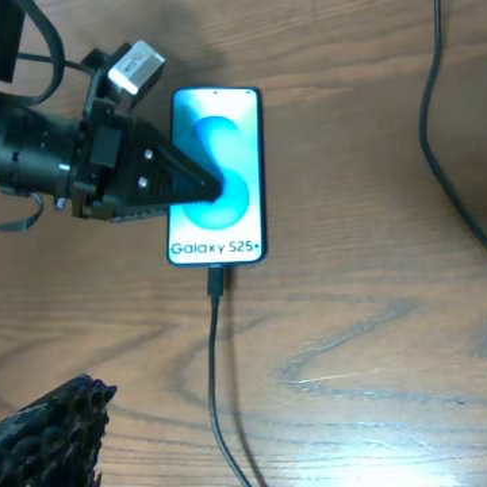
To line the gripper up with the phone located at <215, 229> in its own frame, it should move 7cm to the left and 7cm down.
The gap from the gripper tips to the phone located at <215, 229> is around 27cm.
